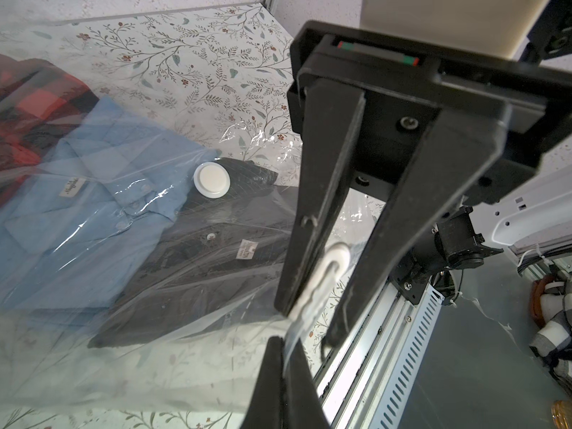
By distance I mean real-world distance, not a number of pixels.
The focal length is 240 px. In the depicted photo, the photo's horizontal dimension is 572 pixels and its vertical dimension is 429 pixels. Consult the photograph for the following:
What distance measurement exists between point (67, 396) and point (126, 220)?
17.7 cm

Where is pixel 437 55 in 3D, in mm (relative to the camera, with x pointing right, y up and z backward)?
(52, 51, -81)

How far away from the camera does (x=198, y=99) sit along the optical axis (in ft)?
1.514

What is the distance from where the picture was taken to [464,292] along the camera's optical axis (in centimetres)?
50.0

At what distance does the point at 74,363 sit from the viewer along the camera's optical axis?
0.257 meters

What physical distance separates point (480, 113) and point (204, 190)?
0.350m

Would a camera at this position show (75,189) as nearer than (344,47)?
No

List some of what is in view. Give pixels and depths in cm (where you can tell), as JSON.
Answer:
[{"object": "white zip slider", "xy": [330, 260]}, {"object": "light blue shirt", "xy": [85, 222]}, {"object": "dark shirt", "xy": [201, 260]}, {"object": "white valve disc", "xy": [212, 180], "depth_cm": 37.8}]

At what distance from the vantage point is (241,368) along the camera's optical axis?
307mm

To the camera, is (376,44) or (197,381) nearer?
(376,44)

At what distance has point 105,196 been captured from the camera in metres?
0.297

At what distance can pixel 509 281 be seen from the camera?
0.567 metres

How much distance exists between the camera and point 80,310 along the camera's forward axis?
0.272 meters

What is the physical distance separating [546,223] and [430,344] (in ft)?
0.814

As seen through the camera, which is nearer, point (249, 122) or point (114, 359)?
point (114, 359)

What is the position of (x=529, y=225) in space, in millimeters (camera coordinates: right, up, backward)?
(338, -15, -326)

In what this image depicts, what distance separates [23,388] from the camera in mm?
239

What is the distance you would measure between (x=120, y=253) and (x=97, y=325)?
0.076 metres
